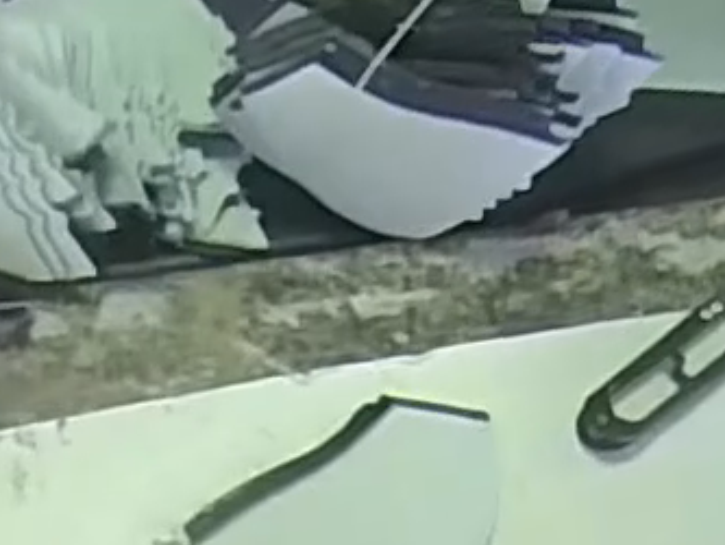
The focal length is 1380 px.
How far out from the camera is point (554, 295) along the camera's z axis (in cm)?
44.1

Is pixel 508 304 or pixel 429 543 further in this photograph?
pixel 508 304

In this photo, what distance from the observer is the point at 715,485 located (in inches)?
16.07

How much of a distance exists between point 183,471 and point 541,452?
0.10 meters

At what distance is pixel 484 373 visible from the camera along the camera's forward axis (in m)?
0.42

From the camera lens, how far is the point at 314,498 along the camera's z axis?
0.39m

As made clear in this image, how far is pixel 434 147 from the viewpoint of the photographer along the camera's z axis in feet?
1.38

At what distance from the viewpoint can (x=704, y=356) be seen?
0.43m

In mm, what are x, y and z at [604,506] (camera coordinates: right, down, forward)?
(70, 68, 401)

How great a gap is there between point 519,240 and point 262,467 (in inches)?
4.65

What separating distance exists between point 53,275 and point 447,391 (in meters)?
0.12

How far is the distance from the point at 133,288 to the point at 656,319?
16.4cm

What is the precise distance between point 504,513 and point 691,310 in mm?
94

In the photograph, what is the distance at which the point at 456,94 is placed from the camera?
16.18 inches

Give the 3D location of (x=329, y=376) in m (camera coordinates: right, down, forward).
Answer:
(-0.010, 0.031, 0.412)

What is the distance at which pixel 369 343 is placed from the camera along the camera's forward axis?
16.62 inches

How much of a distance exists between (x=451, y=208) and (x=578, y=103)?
51 mm

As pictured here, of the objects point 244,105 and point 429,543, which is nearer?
point 429,543

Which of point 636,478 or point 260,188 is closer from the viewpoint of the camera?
point 636,478

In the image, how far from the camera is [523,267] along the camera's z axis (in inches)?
17.50

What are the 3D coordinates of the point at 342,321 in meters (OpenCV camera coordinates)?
(-0.006, 0.015, 0.426)
